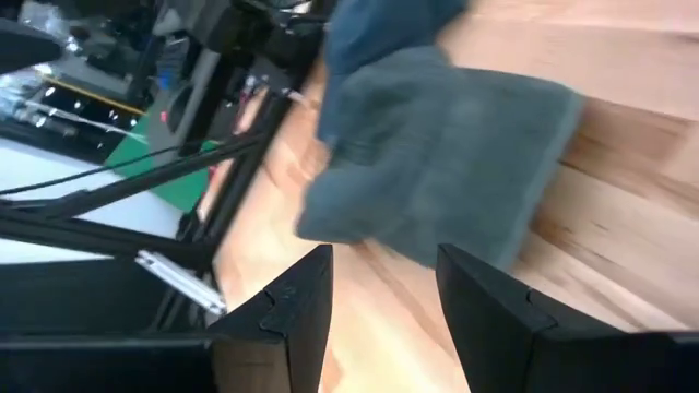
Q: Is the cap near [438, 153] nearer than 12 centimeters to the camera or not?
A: no
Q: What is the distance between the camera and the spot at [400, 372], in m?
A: about 0.260 meters
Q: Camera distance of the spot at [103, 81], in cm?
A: about 311.5 centimeters
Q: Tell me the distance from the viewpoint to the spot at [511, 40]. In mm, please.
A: about 273 millimeters
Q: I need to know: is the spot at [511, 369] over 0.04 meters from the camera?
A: yes
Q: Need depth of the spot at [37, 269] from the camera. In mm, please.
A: about 2547 millimeters
